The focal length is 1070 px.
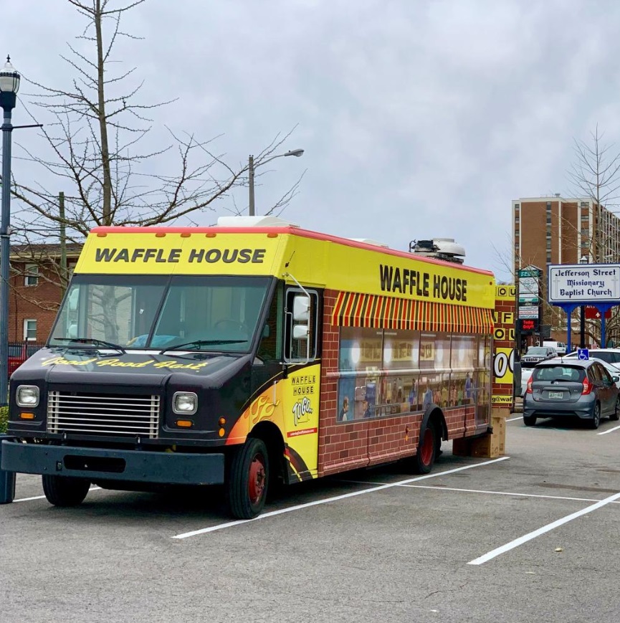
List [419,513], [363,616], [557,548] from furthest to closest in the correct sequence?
[419,513] > [557,548] > [363,616]

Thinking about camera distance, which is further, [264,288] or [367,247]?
[367,247]

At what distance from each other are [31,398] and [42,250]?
8524 mm

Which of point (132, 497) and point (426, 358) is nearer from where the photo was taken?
point (132, 497)

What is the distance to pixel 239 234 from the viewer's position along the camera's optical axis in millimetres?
10836

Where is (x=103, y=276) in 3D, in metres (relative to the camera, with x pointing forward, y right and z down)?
(10.98, -2.11, -0.36)

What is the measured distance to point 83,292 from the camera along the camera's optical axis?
10.9 meters

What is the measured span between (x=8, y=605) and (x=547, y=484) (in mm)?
8737

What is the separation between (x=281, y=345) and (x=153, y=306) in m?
1.33

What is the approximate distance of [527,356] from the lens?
5378 centimetres

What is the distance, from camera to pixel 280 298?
1061cm

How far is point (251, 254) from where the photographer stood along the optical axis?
1068 centimetres

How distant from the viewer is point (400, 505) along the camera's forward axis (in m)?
11.5

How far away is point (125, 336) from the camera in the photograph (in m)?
10.5

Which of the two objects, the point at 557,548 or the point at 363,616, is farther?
the point at 557,548

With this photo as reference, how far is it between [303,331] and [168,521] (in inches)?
88.8

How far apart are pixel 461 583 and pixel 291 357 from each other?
3.73 metres

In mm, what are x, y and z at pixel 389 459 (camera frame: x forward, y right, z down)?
(13156, 976, 1820)

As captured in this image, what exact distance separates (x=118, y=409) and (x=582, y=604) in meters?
4.50

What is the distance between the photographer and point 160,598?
271 inches

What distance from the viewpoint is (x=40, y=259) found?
1753cm

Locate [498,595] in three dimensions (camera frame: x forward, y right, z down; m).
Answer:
(7.25, 1.27, 1.92)

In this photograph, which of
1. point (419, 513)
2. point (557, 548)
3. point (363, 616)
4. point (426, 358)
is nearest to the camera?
point (363, 616)
